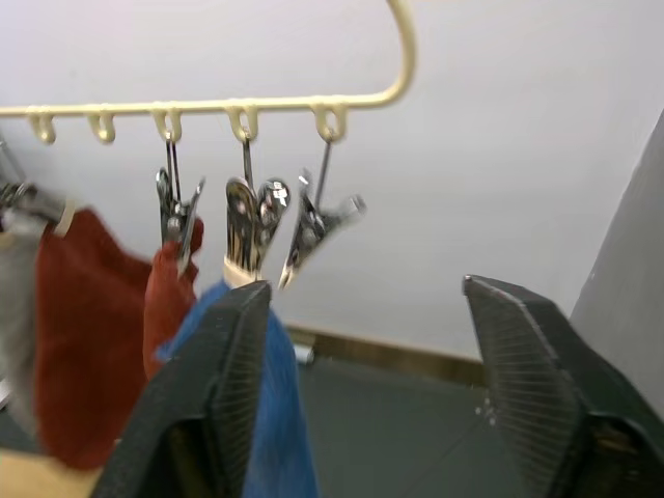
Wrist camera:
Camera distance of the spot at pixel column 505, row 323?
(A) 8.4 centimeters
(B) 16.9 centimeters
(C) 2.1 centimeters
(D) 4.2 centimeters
A
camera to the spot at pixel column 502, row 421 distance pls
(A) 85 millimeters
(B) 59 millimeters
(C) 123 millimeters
A
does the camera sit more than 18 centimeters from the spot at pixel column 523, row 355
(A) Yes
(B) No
B
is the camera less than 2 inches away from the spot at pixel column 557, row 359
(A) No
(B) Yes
A
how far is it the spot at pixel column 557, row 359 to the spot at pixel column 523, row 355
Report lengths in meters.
0.010 meters
